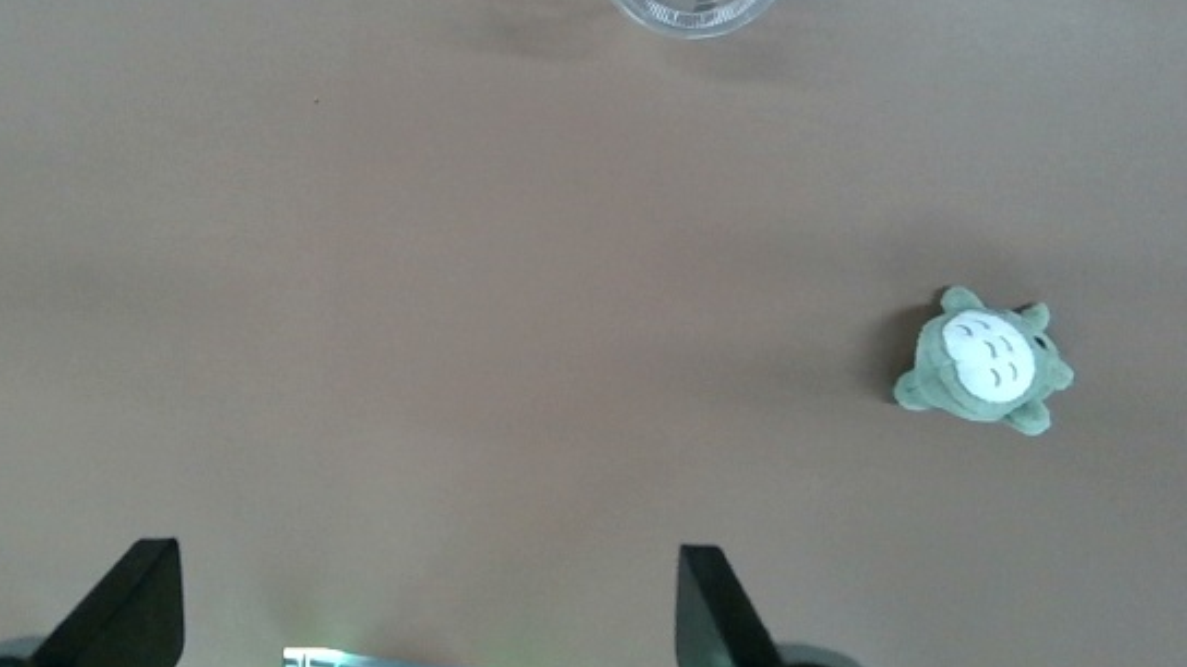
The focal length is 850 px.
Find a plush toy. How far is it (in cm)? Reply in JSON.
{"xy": [991, 365], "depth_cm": 54.3}
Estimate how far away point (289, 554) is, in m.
0.69
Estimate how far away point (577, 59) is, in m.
0.56
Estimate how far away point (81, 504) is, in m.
0.69
